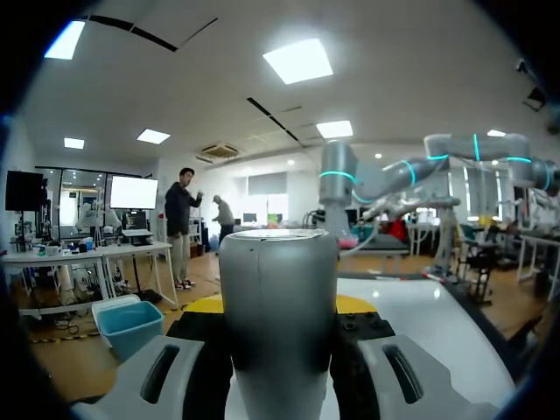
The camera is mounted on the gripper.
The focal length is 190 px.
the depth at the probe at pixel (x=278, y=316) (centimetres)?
Roughly 6.6 cm.
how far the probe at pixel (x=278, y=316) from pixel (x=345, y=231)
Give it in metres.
Roughly 0.430 m.
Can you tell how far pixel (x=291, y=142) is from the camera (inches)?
Roughly 151.8 in.
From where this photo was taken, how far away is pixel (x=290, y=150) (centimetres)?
Roughly 419.3 cm.
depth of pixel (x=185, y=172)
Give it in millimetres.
Roughly 2295 mm.
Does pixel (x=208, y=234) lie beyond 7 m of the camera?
No.
